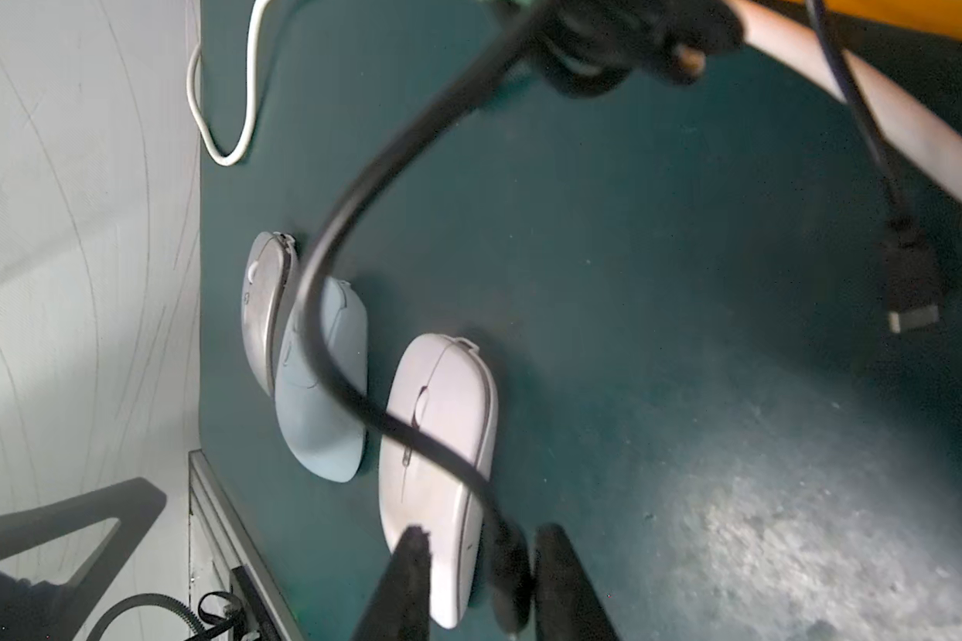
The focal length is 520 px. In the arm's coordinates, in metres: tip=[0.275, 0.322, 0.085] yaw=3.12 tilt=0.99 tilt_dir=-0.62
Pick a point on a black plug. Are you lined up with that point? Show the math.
Black plug: at (912, 269)
Spot straight below the gripper: (693, 465)
Error right in the image ≈ 0.048 m
Error up in the image ≈ 0.050 m
Image right, in the arm's axes = (cos(yaw), sin(yaw)) = (cos(3.12), sin(3.12)) = (-1.000, 0.022)
Image up, in the arm's axes = (-sin(yaw), cos(yaw)) = (-0.022, -1.000)
Move = error right × image right + error up × image up = 0.048 × (-1.000, 0.022) + 0.050 × (-0.022, -1.000) = (-0.049, -0.049) m
Target = tip + move = (0.275, 0.322) + (-0.049, -0.049) = (0.226, 0.273) m
Length of the move = √((-0.049)² + (-0.049)²) = 0.069 m
Lined up (within 0.02 m)? 0.069 ≥ 0.02, so no
